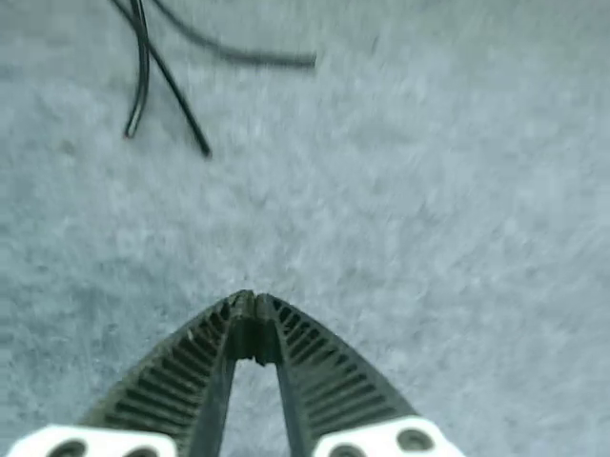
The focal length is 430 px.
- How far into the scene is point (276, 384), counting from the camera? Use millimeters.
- Approximately 171 millimeters
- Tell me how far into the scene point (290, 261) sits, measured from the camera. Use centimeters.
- Approximately 18.8 centimeters
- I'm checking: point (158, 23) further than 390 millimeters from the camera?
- No
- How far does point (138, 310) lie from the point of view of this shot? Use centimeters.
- Approximately 17.1 centimeters
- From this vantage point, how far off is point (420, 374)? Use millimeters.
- Approximately 182 millimeters
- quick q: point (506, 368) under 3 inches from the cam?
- No
